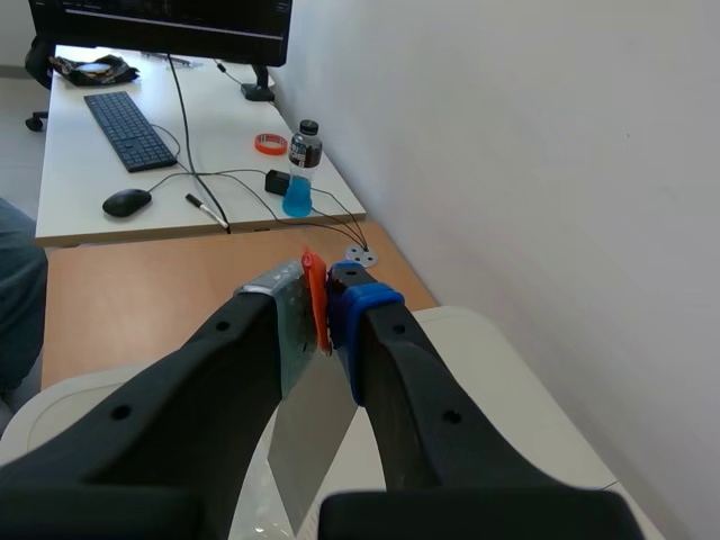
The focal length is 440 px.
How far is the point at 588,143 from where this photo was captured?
0.59m

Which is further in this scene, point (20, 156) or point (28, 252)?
point (20, 156)

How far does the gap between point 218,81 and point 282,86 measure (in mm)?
215

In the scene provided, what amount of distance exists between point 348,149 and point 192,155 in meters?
0.40

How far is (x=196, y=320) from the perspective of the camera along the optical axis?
76.0 centimetres

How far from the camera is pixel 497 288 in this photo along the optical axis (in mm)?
773

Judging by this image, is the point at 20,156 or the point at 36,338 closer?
the point at 36,338

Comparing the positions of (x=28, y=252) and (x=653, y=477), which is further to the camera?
(x=28, y=252)

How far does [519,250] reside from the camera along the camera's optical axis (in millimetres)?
717

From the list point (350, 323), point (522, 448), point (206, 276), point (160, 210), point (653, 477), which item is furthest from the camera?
point (160, 210)

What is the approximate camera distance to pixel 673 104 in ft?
1.61

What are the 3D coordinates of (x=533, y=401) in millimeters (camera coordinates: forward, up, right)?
(521, -159, 199)

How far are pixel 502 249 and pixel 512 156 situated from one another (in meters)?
0.15

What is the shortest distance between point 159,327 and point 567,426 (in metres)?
0.63

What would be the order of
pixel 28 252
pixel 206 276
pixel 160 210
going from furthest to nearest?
pixel 28 252
pixel 160 210
pixel 206 276

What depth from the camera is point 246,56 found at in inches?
47.06

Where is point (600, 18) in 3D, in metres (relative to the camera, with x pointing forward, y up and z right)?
(0.548, 0.314, 0.295)

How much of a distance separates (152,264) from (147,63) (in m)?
0.98

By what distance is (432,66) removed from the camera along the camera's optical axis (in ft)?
2.75

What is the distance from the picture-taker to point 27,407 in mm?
383

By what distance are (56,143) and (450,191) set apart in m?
0.92

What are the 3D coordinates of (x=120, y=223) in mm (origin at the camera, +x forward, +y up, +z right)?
(877, 88, -493)

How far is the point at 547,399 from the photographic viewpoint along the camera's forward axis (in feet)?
1.73
